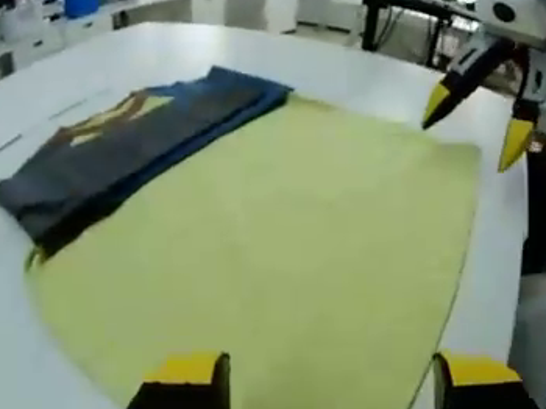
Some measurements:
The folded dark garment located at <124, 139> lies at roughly 32.0 cm from the camera.
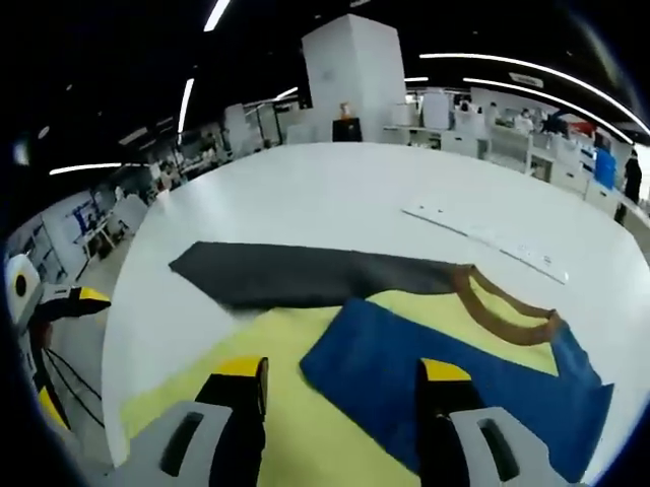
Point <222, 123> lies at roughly 402.5 cm from the camera.
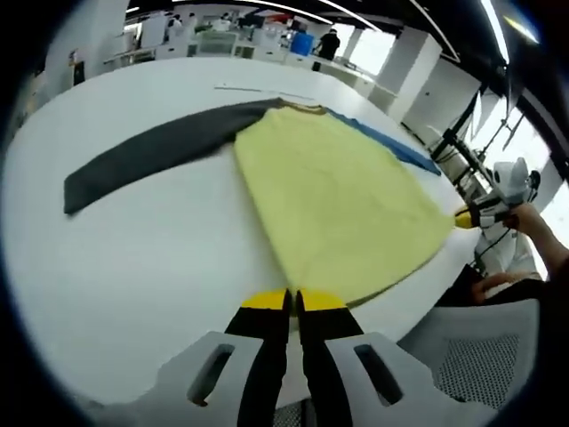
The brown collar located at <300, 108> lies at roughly 38.8 cm from the camera.
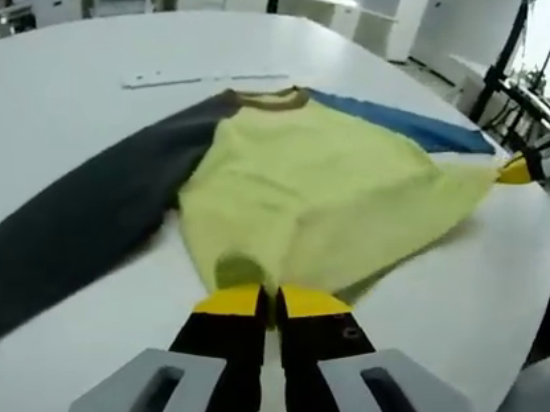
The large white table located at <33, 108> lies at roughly 27.8 cm from the camera.
